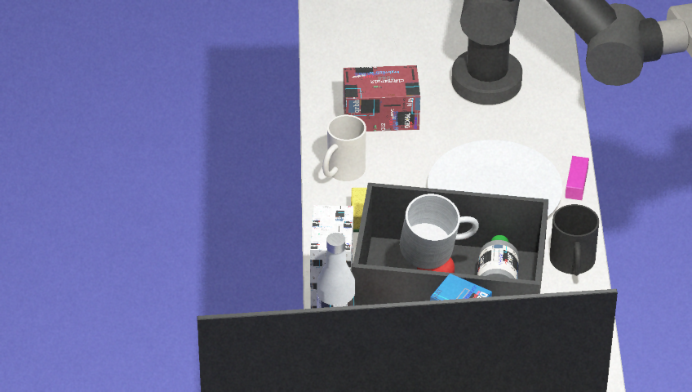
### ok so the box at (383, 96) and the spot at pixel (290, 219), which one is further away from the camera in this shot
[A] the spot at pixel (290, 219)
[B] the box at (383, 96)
A

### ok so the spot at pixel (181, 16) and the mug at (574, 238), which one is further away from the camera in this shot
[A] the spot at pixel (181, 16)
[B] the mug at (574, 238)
A

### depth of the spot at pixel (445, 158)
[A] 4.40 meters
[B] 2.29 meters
A

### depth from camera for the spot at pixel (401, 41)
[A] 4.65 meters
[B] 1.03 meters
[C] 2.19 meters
A

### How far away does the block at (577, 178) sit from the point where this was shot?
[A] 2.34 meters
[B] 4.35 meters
B

